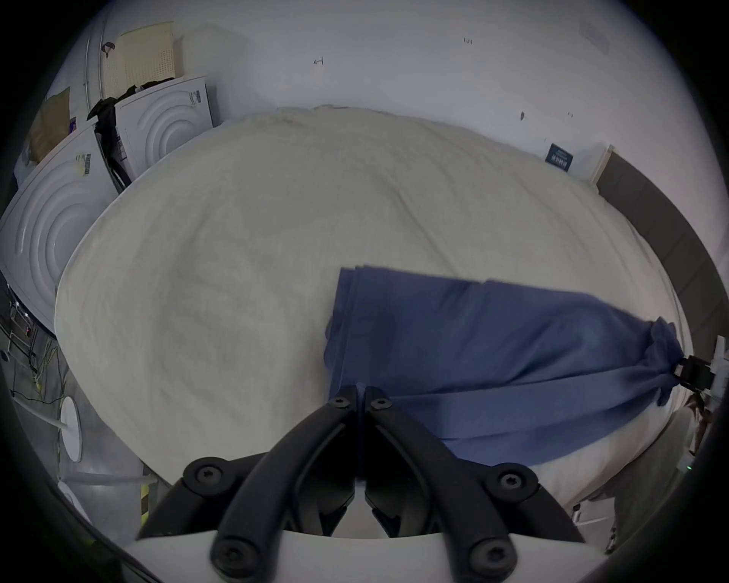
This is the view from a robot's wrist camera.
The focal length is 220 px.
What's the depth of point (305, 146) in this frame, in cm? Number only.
33.6
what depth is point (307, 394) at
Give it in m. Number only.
0.122
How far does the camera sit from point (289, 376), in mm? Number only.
127
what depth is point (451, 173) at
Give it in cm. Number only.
30.7
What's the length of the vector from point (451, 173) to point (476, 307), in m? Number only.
0.261
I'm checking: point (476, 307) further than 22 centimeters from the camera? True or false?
false
